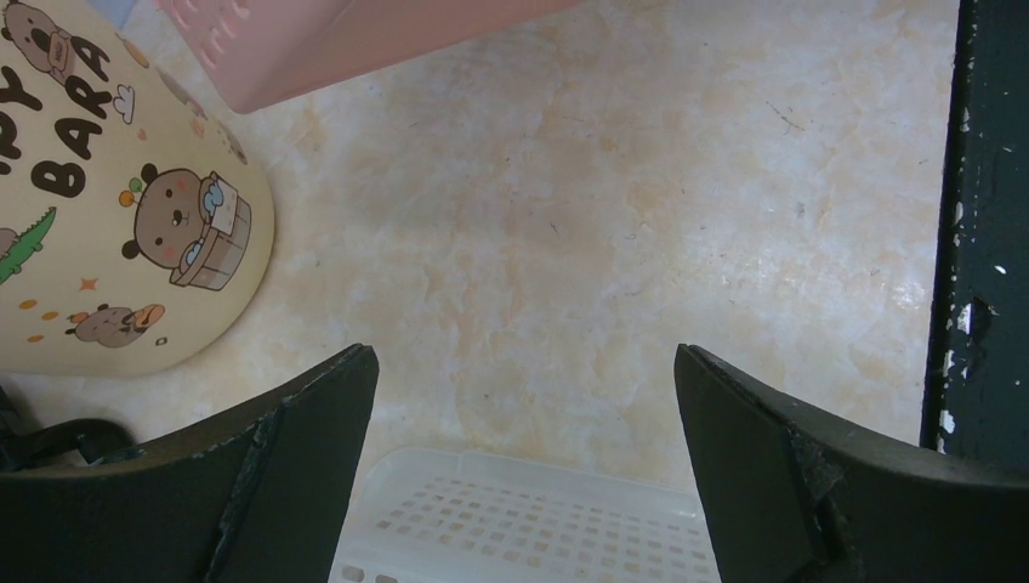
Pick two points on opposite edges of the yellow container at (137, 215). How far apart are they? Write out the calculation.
True span ≈ 20.2 cm
Opposite edges: (137, 49), (137, 373)
Span in pixels = 373 − 49 = 324 px
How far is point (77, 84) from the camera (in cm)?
24.0
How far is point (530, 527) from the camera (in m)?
0.259
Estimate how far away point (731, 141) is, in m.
0.354
